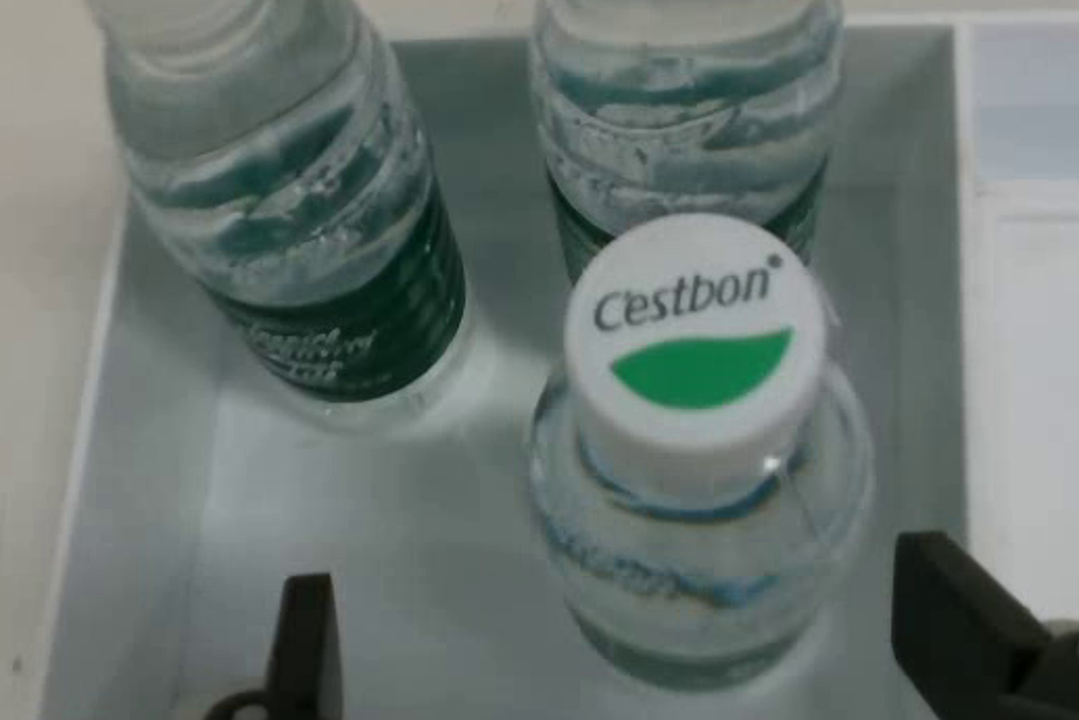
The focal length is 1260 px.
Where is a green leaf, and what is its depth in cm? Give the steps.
Pixel: (689, 374)
Edge pixels: (619, 380), (775, 367)
Apparent size = sqrt((775 - 619)^2 + (380 - 367)^2) = 157 px
Physical size: about 2.0 cm
Distance = focal length * physical size / apparent size = 1260 * 2.0 / 157 = 16.1 cm
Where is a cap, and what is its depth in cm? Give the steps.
Pixel: (698, 316)
Edge pixels: (697, 216), (697, 506)
Apparent size = 506 - 216 = 290 px
Physical size: about 4.1 cm
Distance = focal length * physical size / apparent size = 1260 * 4.1 / 290 = 17.8 cm
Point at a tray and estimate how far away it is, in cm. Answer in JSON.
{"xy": [466, 660], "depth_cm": 33.2}
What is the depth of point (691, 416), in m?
0.161
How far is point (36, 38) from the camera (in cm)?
42.5
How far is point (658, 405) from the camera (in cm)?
16.3
